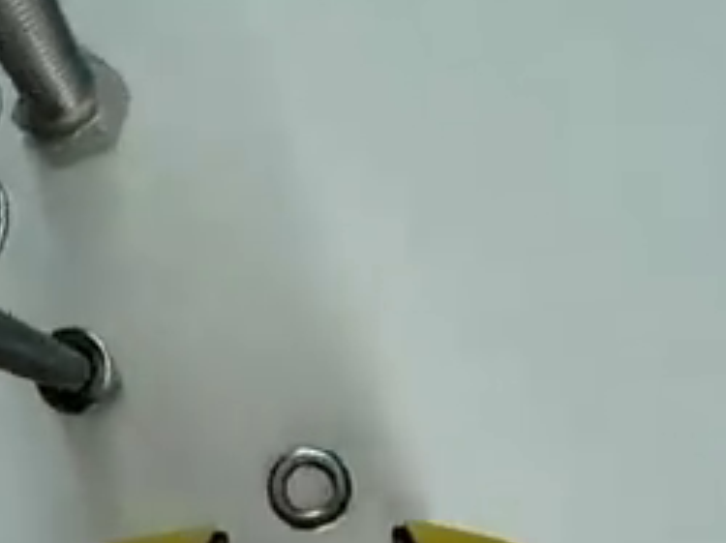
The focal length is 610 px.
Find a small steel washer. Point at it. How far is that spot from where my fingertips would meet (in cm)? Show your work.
Where the fingertips would meet: pixel (325, 515), depth ≈ 12.8 cm
Small steel washer: pixel (306, 460), depth ≈ 13.7 cm
Forward = object depth - fingertip depth = 13.7 - 12.8 = 0.9 cm
Right of the fingertips ≈ -0.4 cm
Down from the fingertips ≈ -1.0 cm
Distance = sqrt(forward^2 + right^2 + down^2) = sqrt(0.9^2 + (-0.4)^2 + (-1.0)^2) = 1.4 cm
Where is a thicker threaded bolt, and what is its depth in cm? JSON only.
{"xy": [7, 1], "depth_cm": 10.7}
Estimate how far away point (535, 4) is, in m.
0.176
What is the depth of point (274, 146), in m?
0.161
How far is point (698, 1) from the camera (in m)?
0.179
